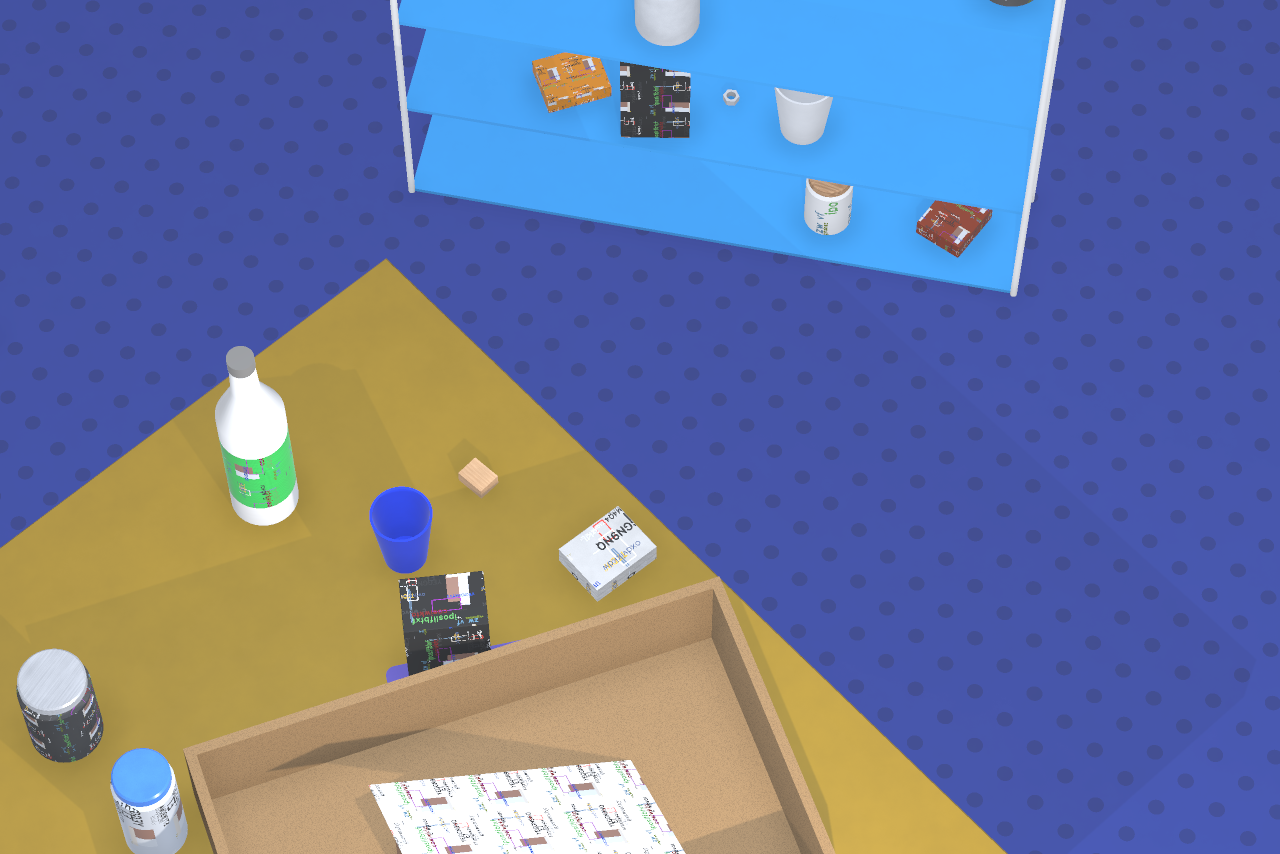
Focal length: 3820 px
(1) How far is the jar seen at (148, 802) from me, looking through this camera (m)?
Solution: Somewhere near 3.94 m.
(2) How far away from the viewer does the spot at pixel (510, 714) sit (m)?
Solution: 4.15 m.
(3) Give the range difference of the spot at pixel (175, 405) relative to the spot at pixel (335, 400). Use m.
Solution: by 0.86 m
(4) Give me the range from the camera to the box seen at (607, 553). Use m.
Solution: Depth: 4.22 m.
(5) Check whether the distance from the camera to the spot at pixel (501, 418) is below 2 m. Yes or no?
Solution: No
(6) What's the camera depth reading for the spot at pixel (371, 499) (m)?
Solution: Roughly 4.29 m from the viewpoint.
(7) Is it more than 2.7 m from the camera to the spot at pixel (381, 639)? Yes or no?
Solution: Yes
